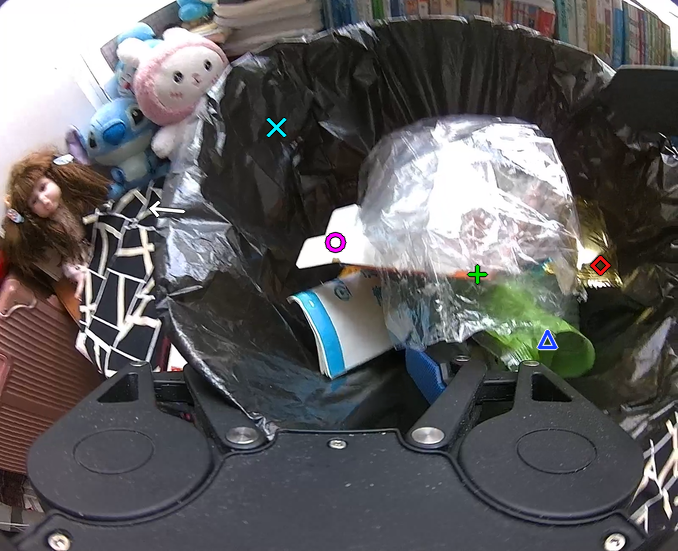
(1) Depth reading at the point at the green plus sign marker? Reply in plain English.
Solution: The camera's distance to the point at the green plus sign marker comes out to 9.9 centimeters.
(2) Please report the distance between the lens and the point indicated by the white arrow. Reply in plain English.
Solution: Relative to the camera, the point indicated by the white arrow sits at a depth of 45.5 centimeters.
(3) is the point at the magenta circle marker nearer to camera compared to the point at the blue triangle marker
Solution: No.
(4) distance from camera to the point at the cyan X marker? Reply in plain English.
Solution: The z-distance from the camera to the point at the cyan X marker is 21.9 centimeters.
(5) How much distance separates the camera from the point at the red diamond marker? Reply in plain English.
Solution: Along the camera's viewing axis, the point at the red diamond marker is 12.7 centimeters out.
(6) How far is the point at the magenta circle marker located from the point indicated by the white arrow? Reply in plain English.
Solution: The Euclidean distance from the point at the magenta circle marker to the point indicated by the white arrow measures 41.6 centimeters.
